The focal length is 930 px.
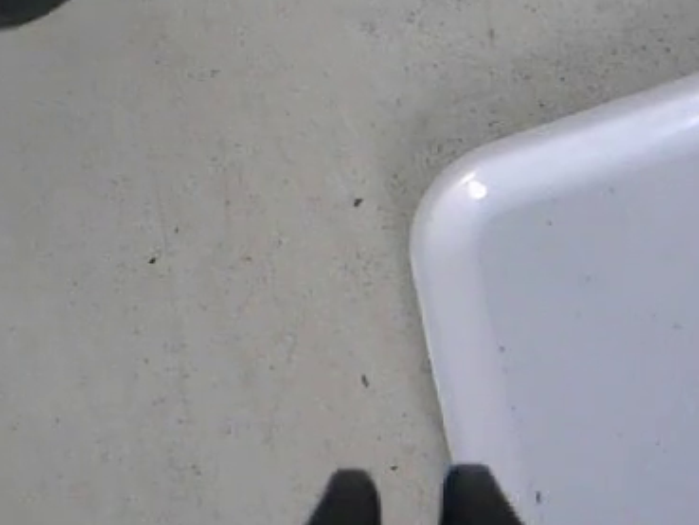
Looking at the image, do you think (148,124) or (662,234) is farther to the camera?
(148,124)

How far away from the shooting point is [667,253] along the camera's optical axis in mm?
271

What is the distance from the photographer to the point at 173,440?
326mm

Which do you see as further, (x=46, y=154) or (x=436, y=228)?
(x=46, y=154)

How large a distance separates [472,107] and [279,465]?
0.440ft

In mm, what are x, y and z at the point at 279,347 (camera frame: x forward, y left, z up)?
(317, 24, -29)

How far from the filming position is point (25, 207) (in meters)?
0.373

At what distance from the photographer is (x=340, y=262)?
0.315 metres

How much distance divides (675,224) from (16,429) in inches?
9.62

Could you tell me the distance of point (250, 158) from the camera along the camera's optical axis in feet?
1.106

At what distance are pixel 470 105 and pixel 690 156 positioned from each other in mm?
73

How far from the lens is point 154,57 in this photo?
0.363m

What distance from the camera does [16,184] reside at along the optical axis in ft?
1.236

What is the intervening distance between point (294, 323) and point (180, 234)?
5.8 centimetres

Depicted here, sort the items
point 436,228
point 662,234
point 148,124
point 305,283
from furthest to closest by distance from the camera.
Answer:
point 148,124
point 305,283
point 436,228
point 662,234

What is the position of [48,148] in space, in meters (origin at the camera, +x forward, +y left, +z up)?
(0.374, 0.116, 0.044)

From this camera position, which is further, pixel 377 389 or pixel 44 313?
pixel 44 313

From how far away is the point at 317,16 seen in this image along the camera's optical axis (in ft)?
1.110

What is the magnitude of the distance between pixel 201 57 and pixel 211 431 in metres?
0.138

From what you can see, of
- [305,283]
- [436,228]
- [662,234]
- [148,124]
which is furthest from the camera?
[148,124]

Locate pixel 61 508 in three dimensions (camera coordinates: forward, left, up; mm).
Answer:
(338, 102, -87)

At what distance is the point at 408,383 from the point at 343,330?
0.095ft

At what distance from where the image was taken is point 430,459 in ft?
0.947
